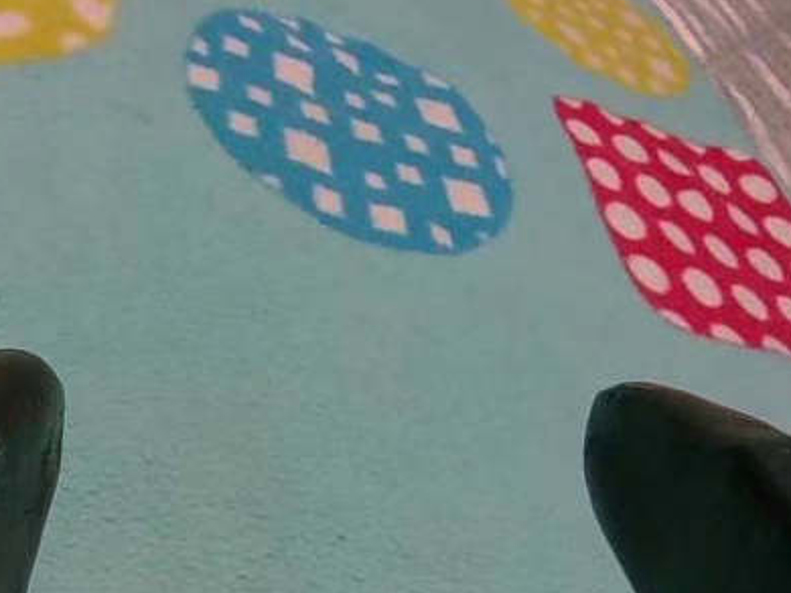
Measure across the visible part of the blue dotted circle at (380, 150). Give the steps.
Real size: about 12.8 cm
Edge pixels: (187, 51), (508, 217)
Apparent size = sqrt((508 - 187)^2 + (217 - 51)^2) = 361 px
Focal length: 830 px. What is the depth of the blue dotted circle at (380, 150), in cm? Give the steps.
Depth = focal length * real size / apparent size = 830 * 12.8 / 361 = 29.4 cm
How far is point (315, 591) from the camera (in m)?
0.17
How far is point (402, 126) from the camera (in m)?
0.31
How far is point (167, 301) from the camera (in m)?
0.20
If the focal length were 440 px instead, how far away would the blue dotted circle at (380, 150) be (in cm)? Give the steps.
Depth = focal length * real size / apparent size = 440 * 12.8 / 361 = 15.6 cm
